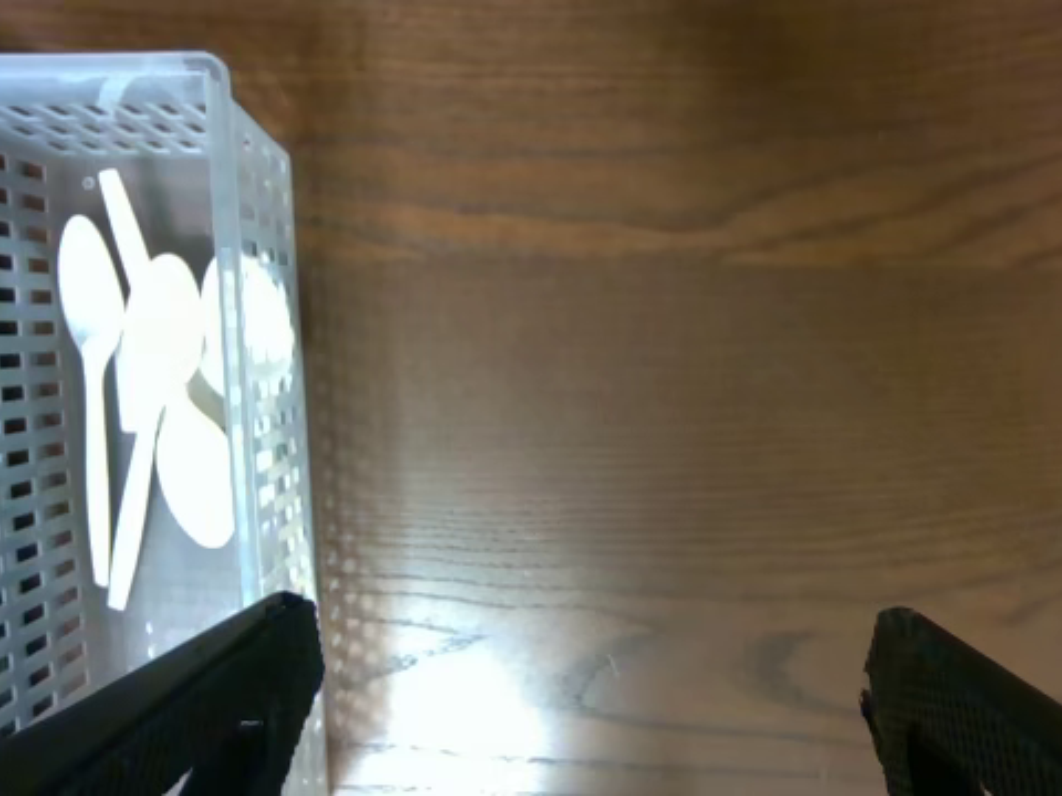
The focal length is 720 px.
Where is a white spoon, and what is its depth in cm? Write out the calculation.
Pixel: (160, 352)
Edges: (123, 610), (173, 255)
Span in the image = √((173 − 123)² + (610 − 255)²) = 359 px
Physical span ≈ 16.7 cm
Depth = focal length × physical span / span in the image = 720 × 16.7 / 359 = 33.5 cm
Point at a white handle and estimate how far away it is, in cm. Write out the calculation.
Pixel: (140, 465)
Edges: (117, 609), (148, 413)
Span in the image = √((148 − 117)² + (609 − 413)²) = 198 px
Physical span ≈ 9.5 cm
Depth = focal length × physical span / span in the image = 720 × 9.5 / 198 = 34.5 cm
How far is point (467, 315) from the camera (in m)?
0.337
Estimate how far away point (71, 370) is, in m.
0.323
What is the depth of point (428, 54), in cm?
32.6
